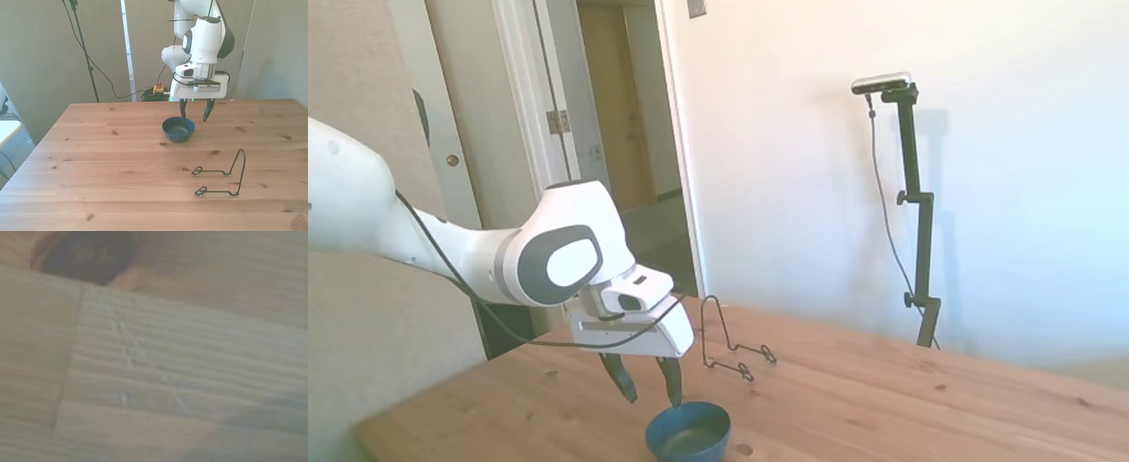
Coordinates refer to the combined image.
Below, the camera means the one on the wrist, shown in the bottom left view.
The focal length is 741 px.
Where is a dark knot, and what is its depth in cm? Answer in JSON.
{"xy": [88, 249], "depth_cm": 23.0}
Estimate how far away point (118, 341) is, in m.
0.226
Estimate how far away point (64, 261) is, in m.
0.228
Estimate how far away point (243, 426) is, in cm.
22.6
